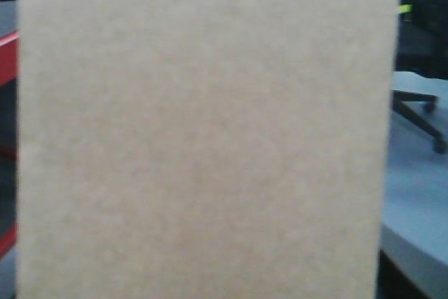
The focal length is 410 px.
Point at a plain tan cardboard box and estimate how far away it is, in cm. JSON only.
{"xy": [206, 62], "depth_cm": 6.4}
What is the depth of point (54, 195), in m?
0.066
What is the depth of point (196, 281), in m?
0.067
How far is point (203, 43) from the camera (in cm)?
6.4
